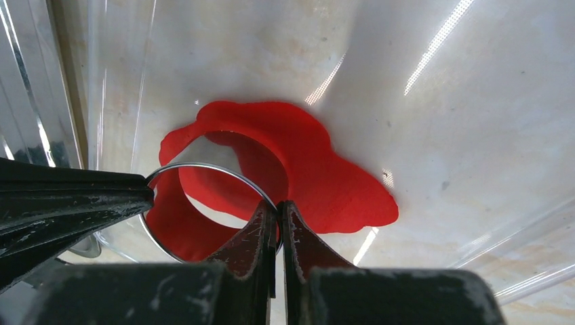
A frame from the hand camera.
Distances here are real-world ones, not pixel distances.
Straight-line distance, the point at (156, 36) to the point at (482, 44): 0.14 m.
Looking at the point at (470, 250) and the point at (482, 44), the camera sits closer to the point at (482, 44).
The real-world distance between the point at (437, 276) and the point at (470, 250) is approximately 0.16 m.
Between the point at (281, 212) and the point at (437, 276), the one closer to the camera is the point at (437, 276).
